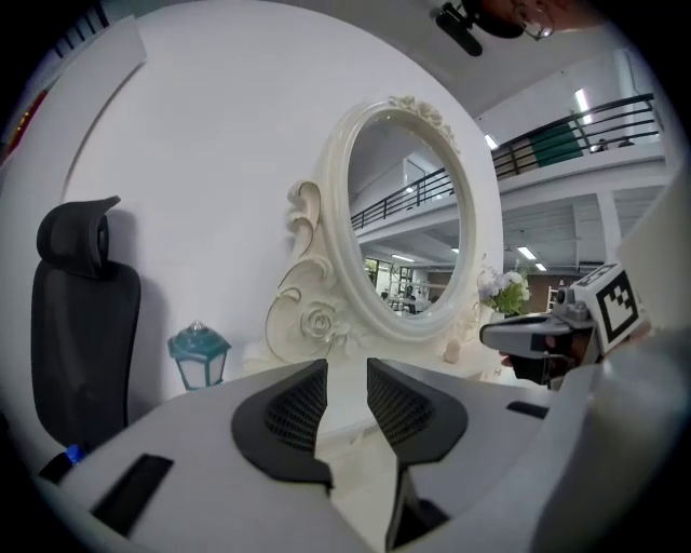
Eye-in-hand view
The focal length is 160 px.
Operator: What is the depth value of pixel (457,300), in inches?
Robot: 16.6 in
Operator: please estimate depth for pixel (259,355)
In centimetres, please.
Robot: 23.4 cm
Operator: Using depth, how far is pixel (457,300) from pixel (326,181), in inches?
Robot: 18.2 in
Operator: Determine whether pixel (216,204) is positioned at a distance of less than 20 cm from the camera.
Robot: no
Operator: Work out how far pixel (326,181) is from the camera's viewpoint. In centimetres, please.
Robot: 25.8 cm
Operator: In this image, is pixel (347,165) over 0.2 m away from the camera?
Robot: yes
